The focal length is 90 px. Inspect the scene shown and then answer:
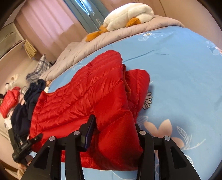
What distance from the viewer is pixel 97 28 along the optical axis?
3.340ft

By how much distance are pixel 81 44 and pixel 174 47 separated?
1.045 meters

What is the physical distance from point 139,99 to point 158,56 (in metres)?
0.217

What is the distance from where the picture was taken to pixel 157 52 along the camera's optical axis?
10.21 inches

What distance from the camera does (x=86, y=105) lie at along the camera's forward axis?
0.141m

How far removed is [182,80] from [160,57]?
0.407 ft

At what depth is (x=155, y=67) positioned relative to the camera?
0.223 m

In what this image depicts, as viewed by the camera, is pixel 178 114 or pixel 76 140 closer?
pixel 76 140

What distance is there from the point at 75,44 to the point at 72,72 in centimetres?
93.3

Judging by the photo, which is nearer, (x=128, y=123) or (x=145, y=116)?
(x=128, y=123)

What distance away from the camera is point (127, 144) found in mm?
67

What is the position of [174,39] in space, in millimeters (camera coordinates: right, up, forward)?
(305, 266, 257)

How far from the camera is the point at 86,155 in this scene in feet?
0.303

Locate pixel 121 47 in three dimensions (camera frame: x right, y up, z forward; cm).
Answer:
(6.0, 27.2, 42.8)

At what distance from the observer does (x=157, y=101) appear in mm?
166

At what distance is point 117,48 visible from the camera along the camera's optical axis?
0.445 metres
